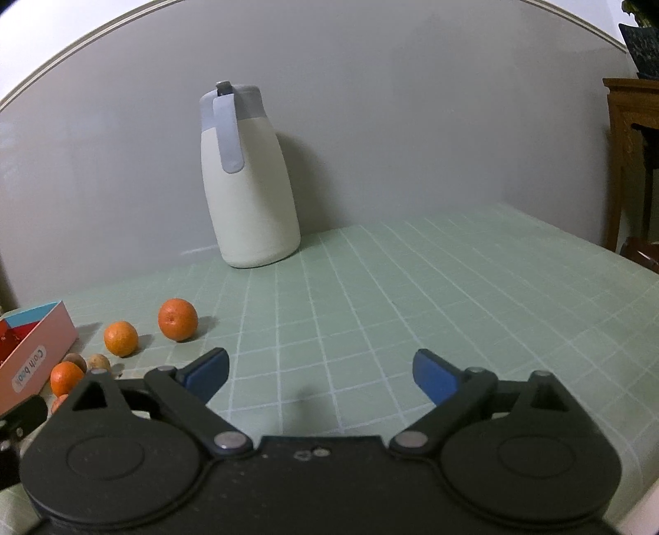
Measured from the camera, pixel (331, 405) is 19 cm away.
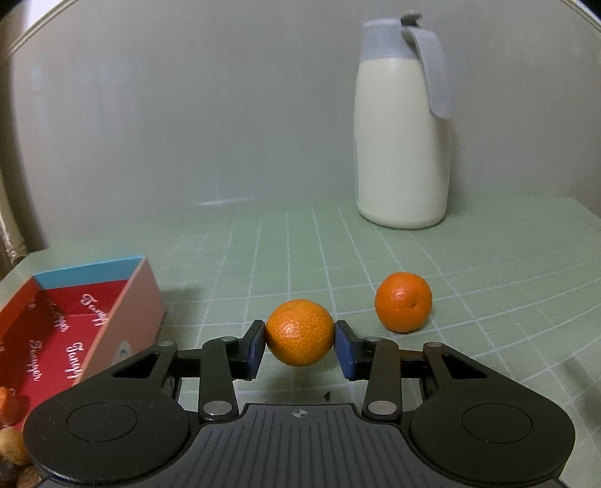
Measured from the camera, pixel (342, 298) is 23 cm away.
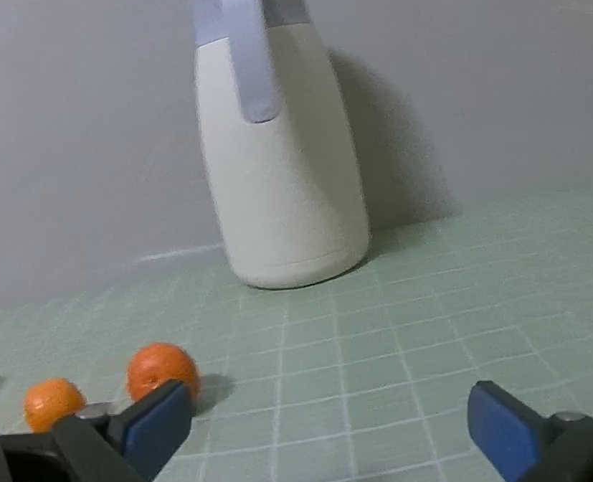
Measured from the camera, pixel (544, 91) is 50 cm away.
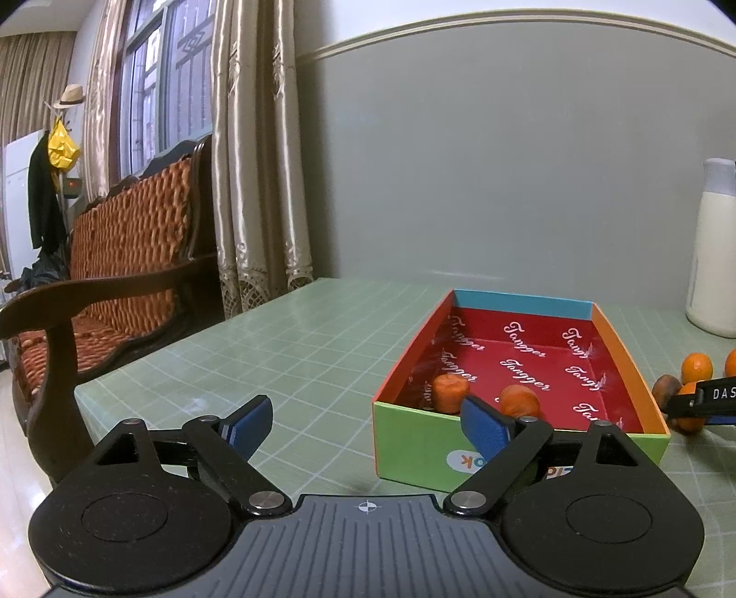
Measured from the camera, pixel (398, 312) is 48 cm away.
